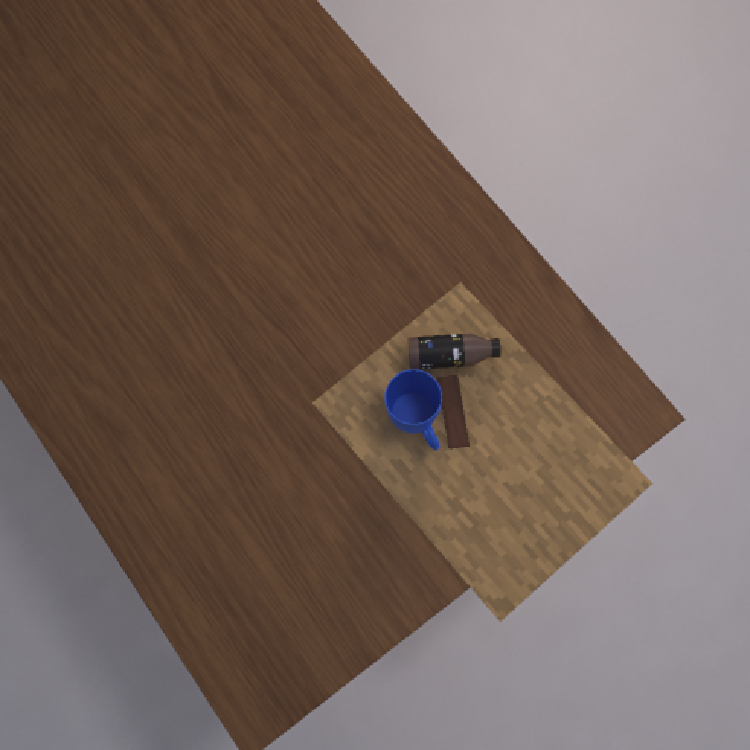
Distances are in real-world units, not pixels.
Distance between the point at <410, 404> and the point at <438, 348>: 10.3 cm
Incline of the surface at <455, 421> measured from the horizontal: 1 deg
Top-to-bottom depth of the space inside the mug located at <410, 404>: 9.6 cm
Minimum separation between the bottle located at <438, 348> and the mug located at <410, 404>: 2.6 cm
